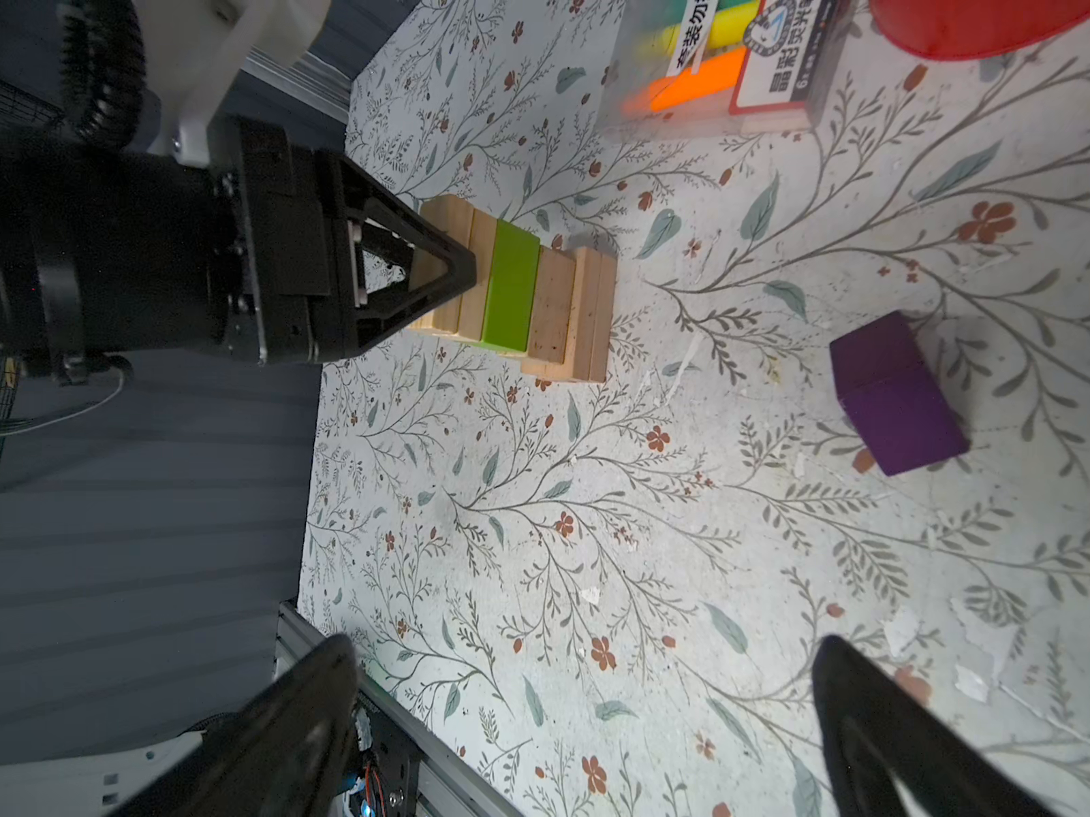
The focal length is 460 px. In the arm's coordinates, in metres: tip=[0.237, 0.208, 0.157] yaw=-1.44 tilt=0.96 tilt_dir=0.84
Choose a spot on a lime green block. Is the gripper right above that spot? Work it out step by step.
Lime green block: at (516, 253)
Going straight down, the gripper lands at: (809, 573)
Error right in the image ≈ -0.106 m
Error up in the image ≈ 0.149 m
Image right, in the arm's axes = (cos(yaw), sin(yaw)) = (cos(-1.44), sin(-1.44)) = (0.130, -0.991)
Image up, in the arm's axes = (-sin(yaw), cos(yaw)) = (0.991, 0.130)
Move = error right × image right + error up × image up = -0.106 × (0.130, -0.991) + 0.149 × (0.991, 0.130) = (0.134, 0.124) m
Goal = tip + move = (0.237, 0.208) + (0.134, 0.124) = (0.371, 0.332) m
Length of the move = √(0.134² + 0.124²) = 0.183 m
Lined up (within 0.02 m)? 0.183 ≥ 0.02, so no
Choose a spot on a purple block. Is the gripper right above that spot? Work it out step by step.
Purple block: at (888, 393)
Going straight down, the gripper lands at: (809, 573)
Error right in the image ≈ 0.043 m
Error up in the image ≈ 0.065 m
Image right, in the arm's axes = (cos(yaw), sin(yaw)) = (cos(-1.44), sin(-1.44)) = (0.130, -0.991)
Image up, in the arm's axes = (-sin(yaw), cos(yaw)) = (0.991, 0.130)
Move = error right × image right + error up × image up = 0.043 × (0.130, -0.991) + 0.065 × (0.991, 0.130) = (0.070, -0.034) m
Goal = tip + move = (0.237, 0.208) + (0.070, -0.034) = (0.307, 0.174) m
Length of the move = √(0.070² + (-0.034)²) = 0.078 m
Lined up (within 0.02 m)? 0.078 ≥ 0.02, so no
